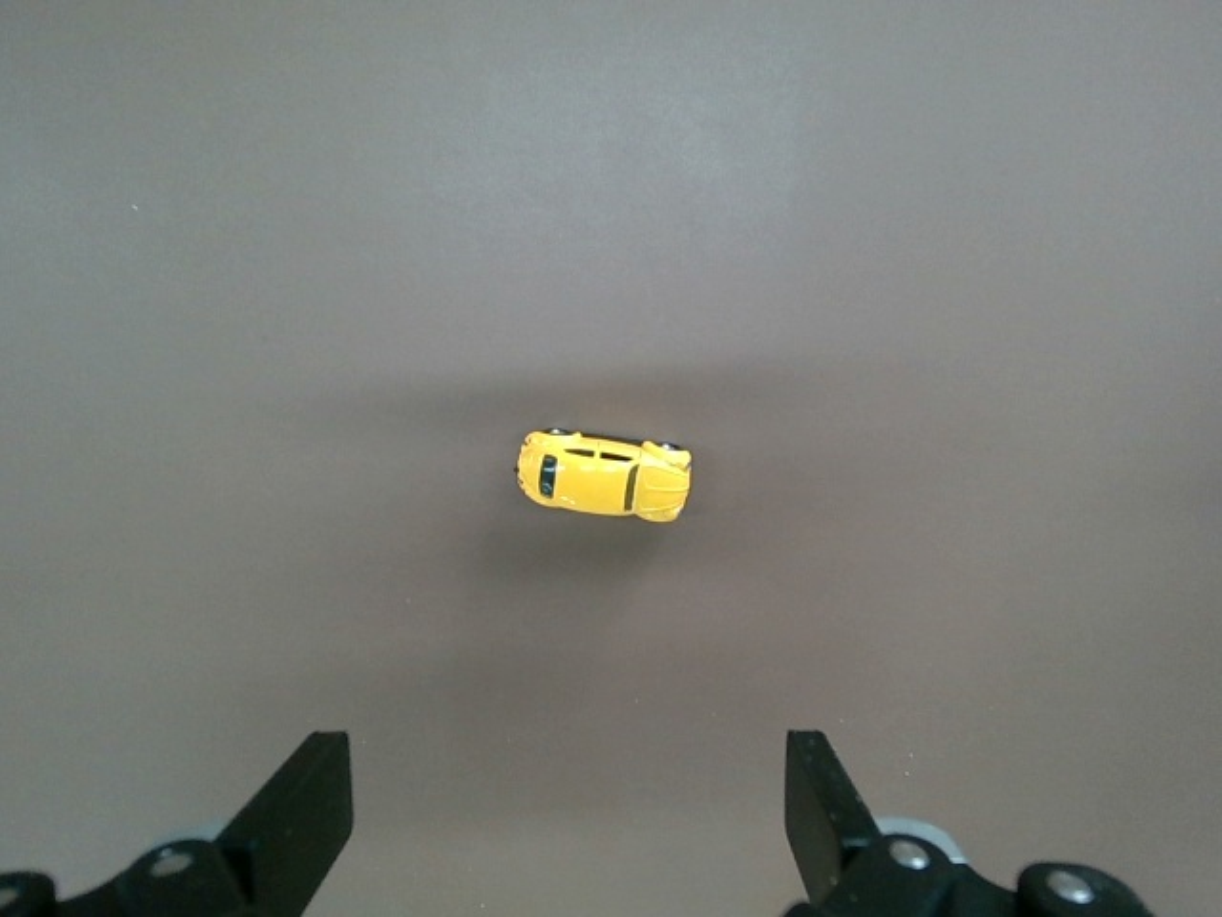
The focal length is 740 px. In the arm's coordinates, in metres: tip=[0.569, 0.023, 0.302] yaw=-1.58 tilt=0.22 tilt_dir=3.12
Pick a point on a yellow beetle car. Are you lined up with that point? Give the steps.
Yellow beetle car: pixel (587, 472)
Going straight down, the gripper lands at: (600, 417)
Error right in the picture ≈ -0.008 m
Error up in the picture ≈ -0.024 m
Picture right, in the arm's axes = (cos(yaw), sin(yaw)) = (cos(-1.58), sin(-1.58)) = (-0.009, -1.000)
Picture up, in the arm's axes = (-sin(yaw), cos(yaw)) = (1.000, -0.009)
Move = error right × picture right + error up × picture up = -0.008 × (-0.009, -1.000) + (-0.024) × (1.000, -0.009) = (-0.024, 0.008) m
Goal = tip + move = (0.569, 0.023) + (-0.024, 0.008) = (0.545, 0.031) m
Distance to move = √((-0.024)² + 0.008²) = 0.025 m
Lined up (within 0.02 m)? 0.025 ≥ 0.02, so no
